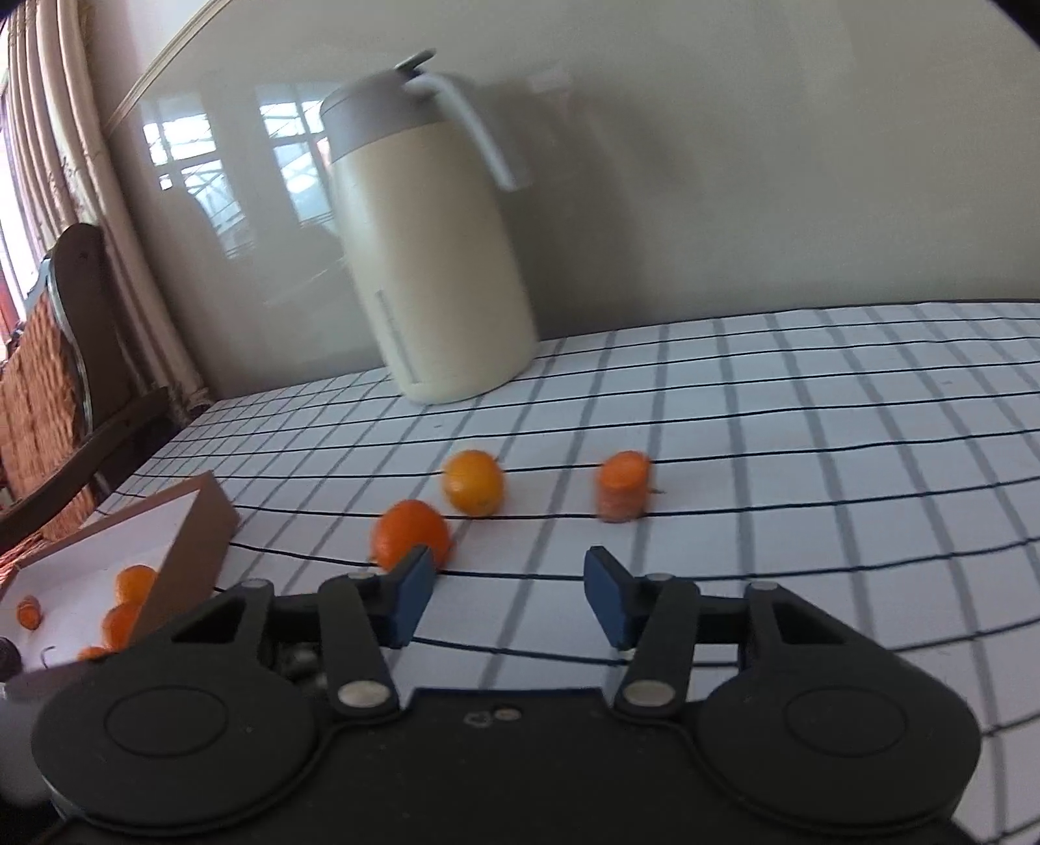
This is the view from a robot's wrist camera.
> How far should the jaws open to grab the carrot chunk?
2.6 centimetres.
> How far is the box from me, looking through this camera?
25.6 centimetres.
